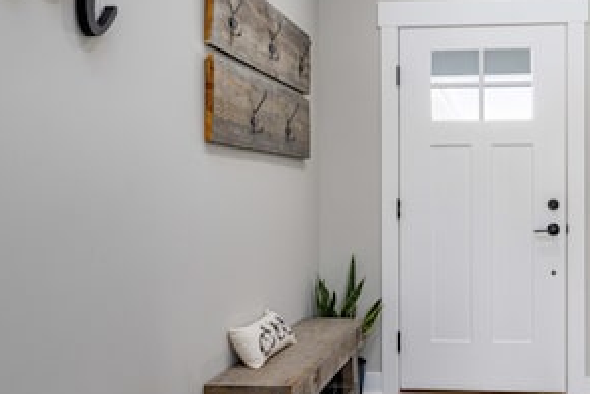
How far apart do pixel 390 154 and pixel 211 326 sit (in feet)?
6.33

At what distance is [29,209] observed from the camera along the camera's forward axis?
5.32 feet

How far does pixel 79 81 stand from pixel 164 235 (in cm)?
58

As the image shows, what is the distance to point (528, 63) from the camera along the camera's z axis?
411 centimetres

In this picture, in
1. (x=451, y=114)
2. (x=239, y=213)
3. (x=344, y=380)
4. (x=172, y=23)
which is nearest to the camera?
(x=172, y=23)

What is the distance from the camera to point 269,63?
128 inches

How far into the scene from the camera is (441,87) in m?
4.21

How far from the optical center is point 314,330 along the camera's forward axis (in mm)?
3466

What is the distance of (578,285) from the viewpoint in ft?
13.2

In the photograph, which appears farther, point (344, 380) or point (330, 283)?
point (330, 283)

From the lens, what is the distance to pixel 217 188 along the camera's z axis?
8.88 ft

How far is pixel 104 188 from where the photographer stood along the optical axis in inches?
76.0

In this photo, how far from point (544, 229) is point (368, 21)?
1429 mm

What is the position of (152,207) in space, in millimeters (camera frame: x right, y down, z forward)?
(-384, 29, 2199)

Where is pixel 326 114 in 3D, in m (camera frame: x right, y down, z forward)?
(0.17, -0.44, 4.33)

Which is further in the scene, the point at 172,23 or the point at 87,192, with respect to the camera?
the point at 172,23

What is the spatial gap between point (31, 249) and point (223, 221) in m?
1.17

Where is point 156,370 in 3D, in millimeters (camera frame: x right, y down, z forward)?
(-376, 475, 2197)

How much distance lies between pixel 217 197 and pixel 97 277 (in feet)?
2.81

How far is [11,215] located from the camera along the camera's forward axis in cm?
156

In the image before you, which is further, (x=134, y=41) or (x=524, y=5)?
(x=524, y=5)

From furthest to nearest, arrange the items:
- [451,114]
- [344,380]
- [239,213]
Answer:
[451,114]
[344,380]
[239,213]

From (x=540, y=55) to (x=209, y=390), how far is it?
8.44 ft
